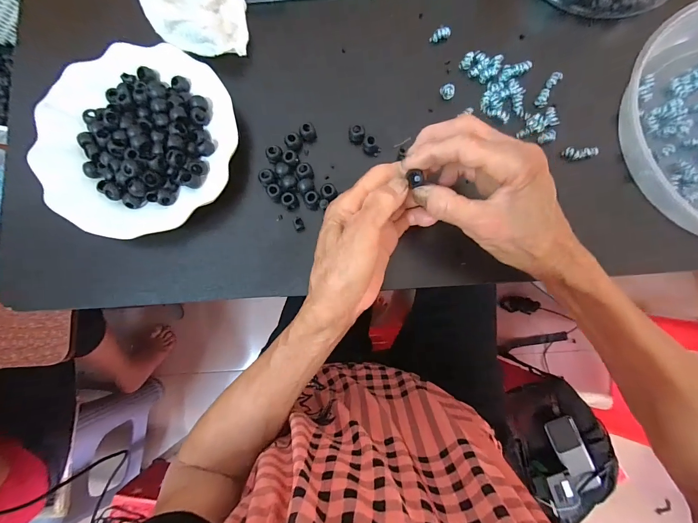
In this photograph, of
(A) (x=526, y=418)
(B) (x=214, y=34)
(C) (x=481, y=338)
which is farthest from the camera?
(A) (x=526, y=418)

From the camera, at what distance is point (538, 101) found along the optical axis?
1.038ft

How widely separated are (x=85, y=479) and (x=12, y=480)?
335 millimetres

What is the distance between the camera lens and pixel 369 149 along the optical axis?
314 mm

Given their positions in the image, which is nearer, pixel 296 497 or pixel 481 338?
pixel 296 497

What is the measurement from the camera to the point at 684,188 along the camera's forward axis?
0.988ft

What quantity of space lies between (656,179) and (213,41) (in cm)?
40.9

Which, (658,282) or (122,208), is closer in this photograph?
(122,208)

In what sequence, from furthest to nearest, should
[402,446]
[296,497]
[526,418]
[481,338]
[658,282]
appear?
1. [658,282]
2. [526,418]
3. [481,338]
4. [402,446]
5. [296,497]

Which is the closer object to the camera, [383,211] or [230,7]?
[383,211]

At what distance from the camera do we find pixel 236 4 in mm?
326

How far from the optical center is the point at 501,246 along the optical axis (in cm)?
22.3

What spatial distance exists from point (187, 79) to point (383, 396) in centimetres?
38.5

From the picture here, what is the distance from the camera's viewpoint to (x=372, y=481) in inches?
8.87

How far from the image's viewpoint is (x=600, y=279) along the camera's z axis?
22.4 centimetres

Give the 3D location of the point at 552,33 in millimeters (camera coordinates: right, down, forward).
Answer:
(211, -237, 345)

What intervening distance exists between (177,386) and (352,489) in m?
1.038

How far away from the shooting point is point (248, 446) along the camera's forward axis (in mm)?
290

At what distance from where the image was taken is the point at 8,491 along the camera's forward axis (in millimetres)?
529

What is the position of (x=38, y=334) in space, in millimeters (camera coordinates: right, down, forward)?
(-491, 116, 526)

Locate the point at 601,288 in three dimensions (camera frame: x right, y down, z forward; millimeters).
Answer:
(170, 18, 223)

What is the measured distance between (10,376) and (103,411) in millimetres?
297

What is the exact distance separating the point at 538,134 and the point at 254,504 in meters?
0.381
